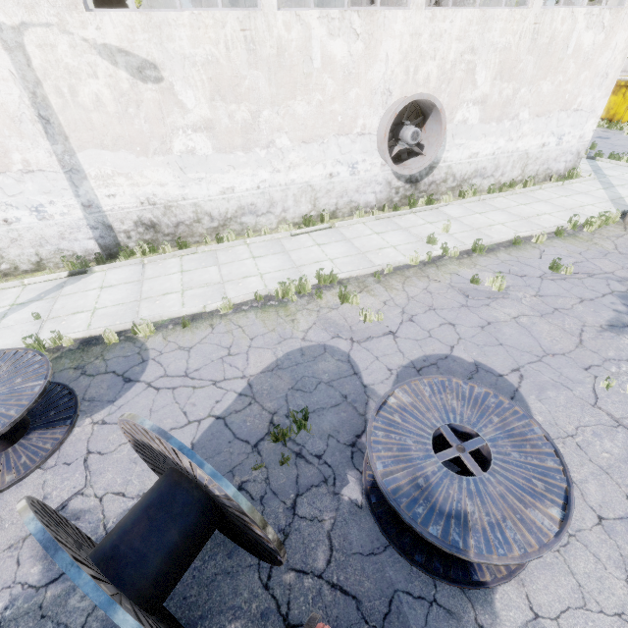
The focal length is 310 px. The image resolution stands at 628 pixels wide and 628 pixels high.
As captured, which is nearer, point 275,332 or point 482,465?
point 482,465

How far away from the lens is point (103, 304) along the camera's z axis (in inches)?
298

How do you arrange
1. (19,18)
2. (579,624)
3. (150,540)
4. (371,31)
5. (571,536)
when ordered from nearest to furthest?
(150,540), (579,624), (571,536), (19,18), (371,31)

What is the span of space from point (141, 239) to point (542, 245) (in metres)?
11.7

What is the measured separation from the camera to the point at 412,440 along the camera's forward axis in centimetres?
362

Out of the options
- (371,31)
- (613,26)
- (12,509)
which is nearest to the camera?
(12,509)

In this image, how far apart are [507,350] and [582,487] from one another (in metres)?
2.42

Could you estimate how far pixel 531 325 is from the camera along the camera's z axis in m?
6.36

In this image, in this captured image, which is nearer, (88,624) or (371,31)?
(88,624)

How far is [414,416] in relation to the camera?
3.85 meters

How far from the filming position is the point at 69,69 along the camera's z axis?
692 cm

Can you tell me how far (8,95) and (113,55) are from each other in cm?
241

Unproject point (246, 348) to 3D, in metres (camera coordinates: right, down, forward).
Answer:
(-1.32, 0.68, 6.17)

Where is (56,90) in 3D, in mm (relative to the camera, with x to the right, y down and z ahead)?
(-5777, -5007, 7043)

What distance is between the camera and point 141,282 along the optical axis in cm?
833

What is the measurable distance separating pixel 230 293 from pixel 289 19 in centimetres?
687

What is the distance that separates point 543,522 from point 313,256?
7.42 m

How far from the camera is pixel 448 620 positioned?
3.07 m

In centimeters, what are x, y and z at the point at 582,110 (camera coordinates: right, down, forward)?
(1030, -782, 1205)

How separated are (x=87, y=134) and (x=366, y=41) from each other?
7.58 m

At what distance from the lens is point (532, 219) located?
10.5 m

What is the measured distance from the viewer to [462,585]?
3225 mm

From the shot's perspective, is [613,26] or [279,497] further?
[613,26]
